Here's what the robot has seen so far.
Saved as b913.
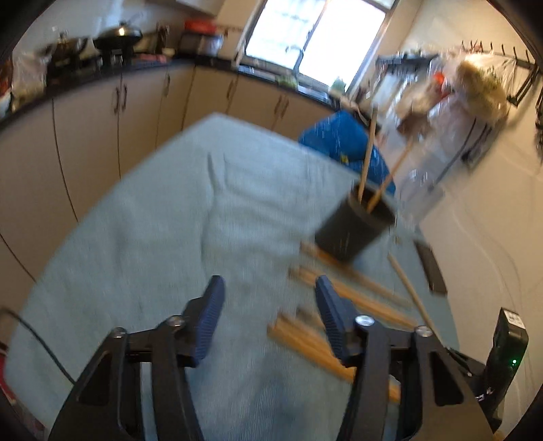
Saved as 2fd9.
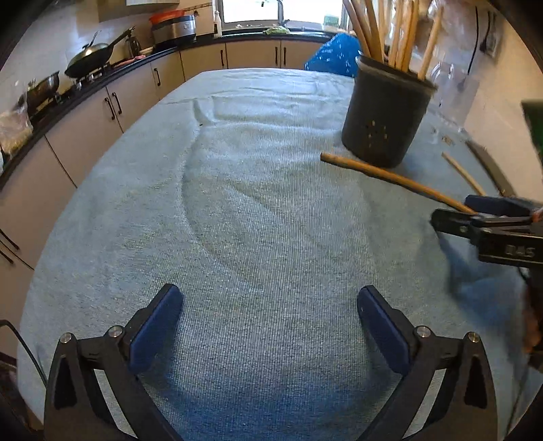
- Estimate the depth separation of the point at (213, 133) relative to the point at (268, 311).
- 10 cm.
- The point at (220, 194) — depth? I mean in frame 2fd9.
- 16 cm.
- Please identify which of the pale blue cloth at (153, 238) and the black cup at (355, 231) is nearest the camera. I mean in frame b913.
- The pale blue cloth.
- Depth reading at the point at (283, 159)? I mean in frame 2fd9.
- 18 cm.
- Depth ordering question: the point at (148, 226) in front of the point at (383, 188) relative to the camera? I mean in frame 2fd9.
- Yes.
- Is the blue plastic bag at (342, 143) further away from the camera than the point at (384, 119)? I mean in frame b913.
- No.
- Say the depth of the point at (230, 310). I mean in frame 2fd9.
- 11 cm.
